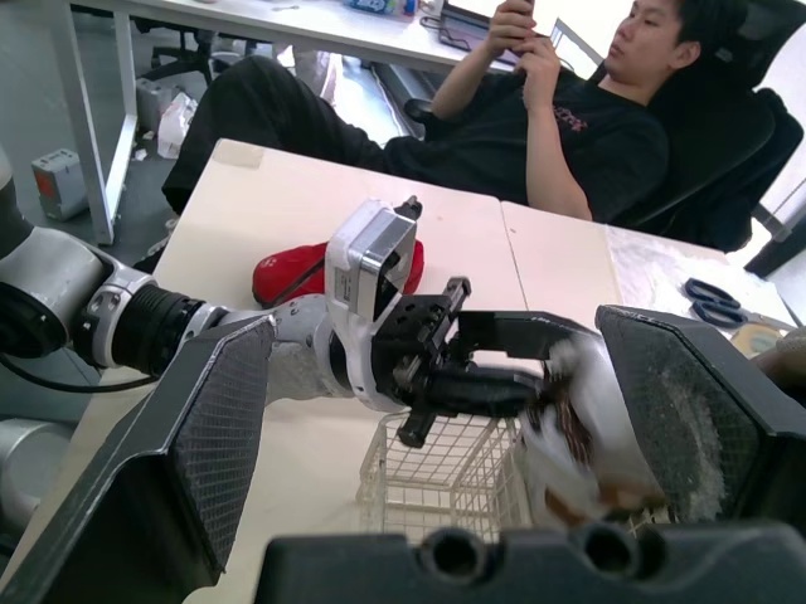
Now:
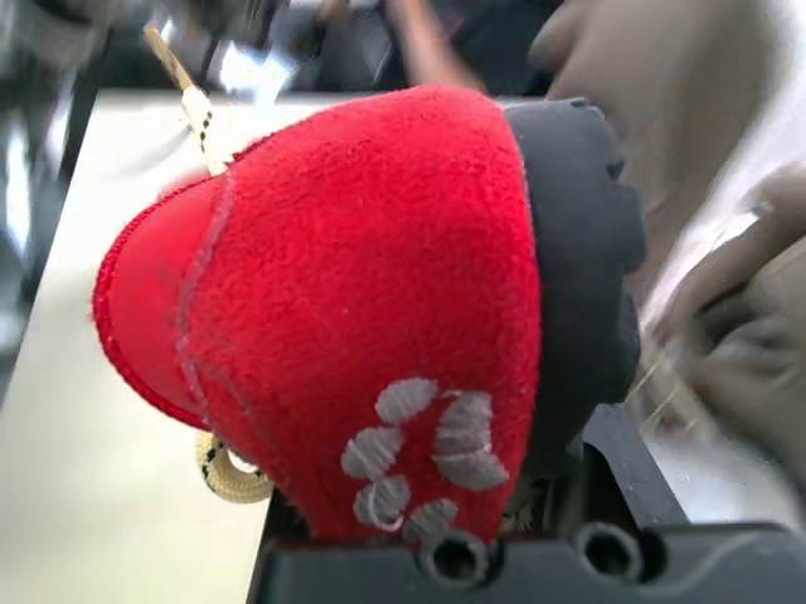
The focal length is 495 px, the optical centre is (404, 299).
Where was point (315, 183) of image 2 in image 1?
moved
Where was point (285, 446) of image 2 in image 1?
out of view
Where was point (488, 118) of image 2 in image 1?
moved
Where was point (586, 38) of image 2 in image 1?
out of view
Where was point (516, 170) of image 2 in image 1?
out of view
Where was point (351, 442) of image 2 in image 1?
out of view
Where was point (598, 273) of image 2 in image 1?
moved
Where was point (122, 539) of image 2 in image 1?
out of view
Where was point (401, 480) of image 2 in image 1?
out of view
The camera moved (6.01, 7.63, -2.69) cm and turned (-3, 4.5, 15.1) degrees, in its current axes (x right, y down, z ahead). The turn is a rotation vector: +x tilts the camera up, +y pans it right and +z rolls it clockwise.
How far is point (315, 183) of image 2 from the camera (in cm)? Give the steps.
Same point in image 1: it moved, so can't triangulate
Depth by eye ≈ 5.7 cm
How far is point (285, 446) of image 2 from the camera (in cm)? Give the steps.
Same point in image 1: out of view, so can't triangulate
Depth by eye ≈ 5.8 cm
